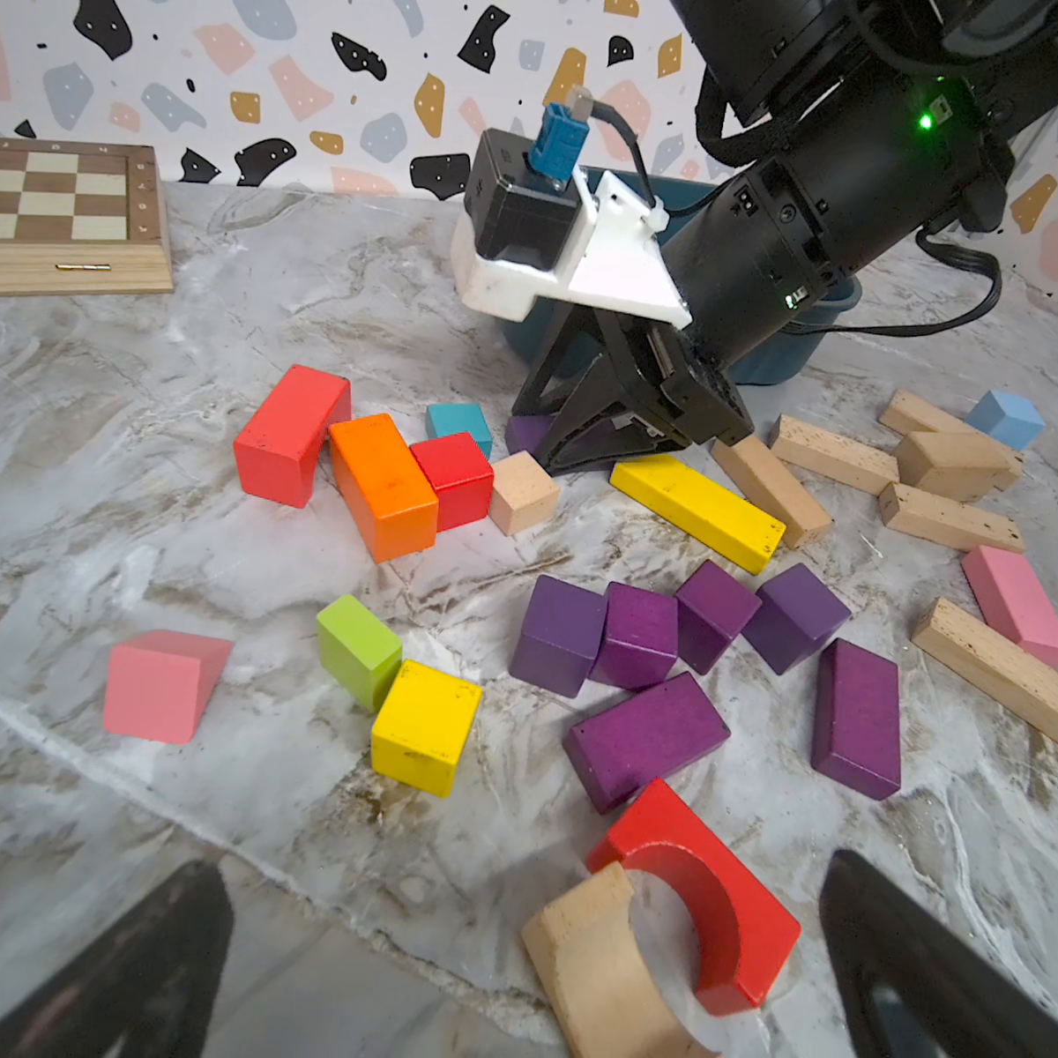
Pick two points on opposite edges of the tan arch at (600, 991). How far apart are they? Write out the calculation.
True span ≈ 3.1 cm
Edge pixels: (554, 1015), (648, 968)
Apparent span = sqrt((648 - 554)^2 + (1015 - 968)^2) = 105 px
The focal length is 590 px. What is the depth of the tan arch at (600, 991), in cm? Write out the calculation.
Distance = focal length * true span / apparent span = 590 * 3.1 / 105 = 17.4 cm
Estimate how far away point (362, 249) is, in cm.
42.8
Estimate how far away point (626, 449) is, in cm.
30.0
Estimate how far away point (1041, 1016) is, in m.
0.064
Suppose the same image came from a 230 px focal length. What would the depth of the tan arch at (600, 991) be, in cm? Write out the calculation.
Distance = focal length * true span / apparent span = 230 * 3.1 / 105 = 6.8 cm
